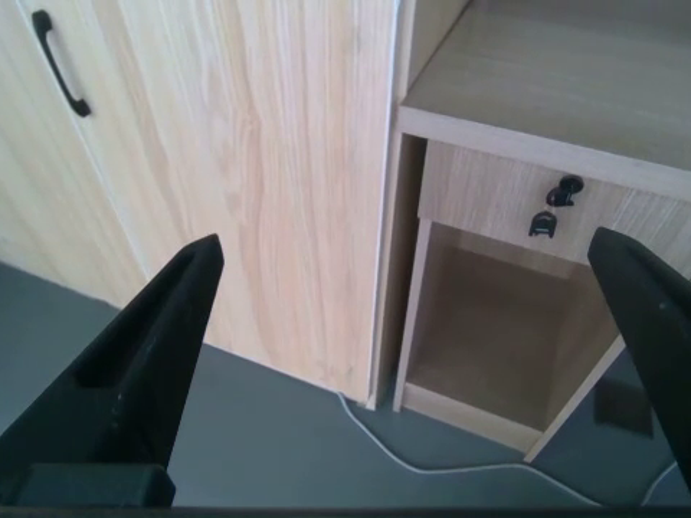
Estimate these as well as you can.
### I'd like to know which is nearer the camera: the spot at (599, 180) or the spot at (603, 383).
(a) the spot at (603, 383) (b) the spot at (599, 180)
b

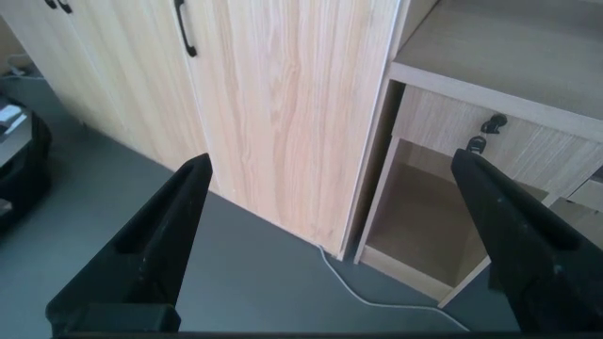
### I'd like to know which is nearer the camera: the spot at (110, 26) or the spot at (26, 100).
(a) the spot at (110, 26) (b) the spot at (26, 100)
a

